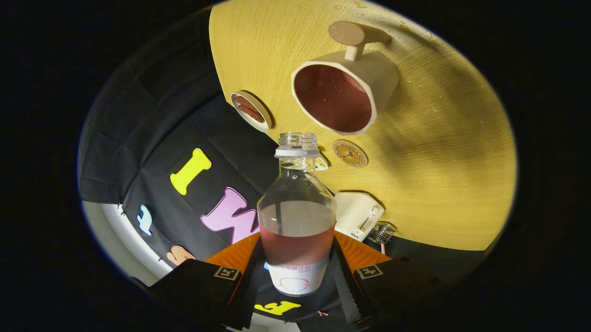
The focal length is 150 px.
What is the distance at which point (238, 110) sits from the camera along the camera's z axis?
0.571 metres

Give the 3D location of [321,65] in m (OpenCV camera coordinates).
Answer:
(0.017, -0.101, 0.093)

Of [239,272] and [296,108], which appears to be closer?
[239,272]

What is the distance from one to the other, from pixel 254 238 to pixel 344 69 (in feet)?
0.588

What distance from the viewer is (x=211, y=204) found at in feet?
2.278

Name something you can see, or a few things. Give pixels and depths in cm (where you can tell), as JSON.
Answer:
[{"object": "uncapped bottle", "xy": [297, 216], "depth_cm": 9.5}, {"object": "filled cup", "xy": [344, 94], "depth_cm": 17.5}, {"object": "counter", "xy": [438, 184]}, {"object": "small dish", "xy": [250, 110], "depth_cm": 49.7}]

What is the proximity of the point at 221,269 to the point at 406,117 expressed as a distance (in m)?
0.277

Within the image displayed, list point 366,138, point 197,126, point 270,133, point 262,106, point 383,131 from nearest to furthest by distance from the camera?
point 383,131 → point 366,138 → point 262,106 → point 270,133 → point 197,126

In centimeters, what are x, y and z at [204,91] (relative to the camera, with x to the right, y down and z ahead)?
(-62.0, -60.0, 69.6)

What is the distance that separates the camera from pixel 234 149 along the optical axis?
752mm

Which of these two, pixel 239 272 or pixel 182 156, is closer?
pixel 239 272

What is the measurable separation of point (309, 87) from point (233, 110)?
2.699ft

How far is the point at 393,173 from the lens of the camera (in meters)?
0.308

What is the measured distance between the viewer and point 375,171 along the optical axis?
36.0 cm

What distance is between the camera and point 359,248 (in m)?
0.102

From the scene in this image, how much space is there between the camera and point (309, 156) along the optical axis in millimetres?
104

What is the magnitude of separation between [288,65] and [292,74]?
161mm

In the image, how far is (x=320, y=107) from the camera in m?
0.164
